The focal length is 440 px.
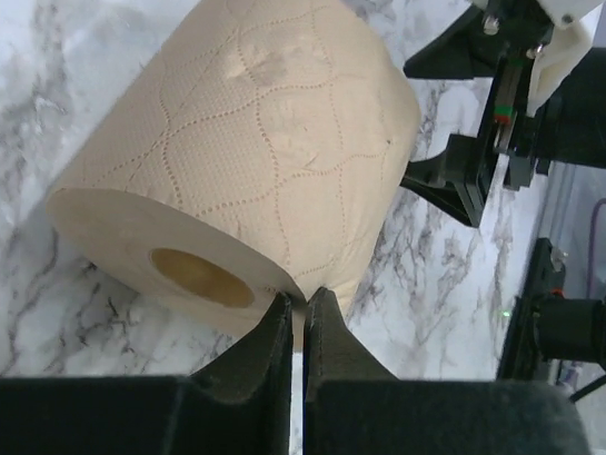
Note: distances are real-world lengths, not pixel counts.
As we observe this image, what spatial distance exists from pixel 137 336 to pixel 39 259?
0.052m

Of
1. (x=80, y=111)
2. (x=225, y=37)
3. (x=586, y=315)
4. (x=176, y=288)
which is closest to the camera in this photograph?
(x=225, y=37)

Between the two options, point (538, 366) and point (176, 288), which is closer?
point (176, 288)

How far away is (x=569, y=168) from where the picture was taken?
0.562 meters

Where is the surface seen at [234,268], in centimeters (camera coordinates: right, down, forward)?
(-2.1, 1.3, 13.5)

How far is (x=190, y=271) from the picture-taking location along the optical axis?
16.2 centimetres

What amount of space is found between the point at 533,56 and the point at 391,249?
6.97 inches

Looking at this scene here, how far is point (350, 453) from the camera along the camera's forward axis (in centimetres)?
2.9

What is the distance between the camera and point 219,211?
11.7 centimetres

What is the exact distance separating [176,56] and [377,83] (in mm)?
69

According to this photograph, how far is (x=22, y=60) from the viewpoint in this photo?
183 mm

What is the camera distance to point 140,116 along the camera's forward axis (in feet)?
0.416

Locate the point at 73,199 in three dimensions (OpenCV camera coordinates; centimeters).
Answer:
(-6.5, -0.8, 12.8)

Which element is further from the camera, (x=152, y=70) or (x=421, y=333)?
(x=421, y=333)

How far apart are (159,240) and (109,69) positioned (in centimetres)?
11.2

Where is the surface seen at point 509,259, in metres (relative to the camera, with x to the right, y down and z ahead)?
(0.212, 0.033, 0.434)

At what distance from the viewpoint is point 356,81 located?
151mm

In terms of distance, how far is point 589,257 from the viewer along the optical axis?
0.575 metres

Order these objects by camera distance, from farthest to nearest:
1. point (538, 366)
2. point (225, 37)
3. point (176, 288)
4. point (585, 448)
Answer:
1. point (538, 366)
2. point (176, 288)
3. point (225, 37)
4. point (585, 448)

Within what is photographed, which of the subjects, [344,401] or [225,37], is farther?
[225,37]

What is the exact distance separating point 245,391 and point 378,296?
0.800ft

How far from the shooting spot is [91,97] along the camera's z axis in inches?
7.81

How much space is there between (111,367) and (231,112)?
0.426 ft
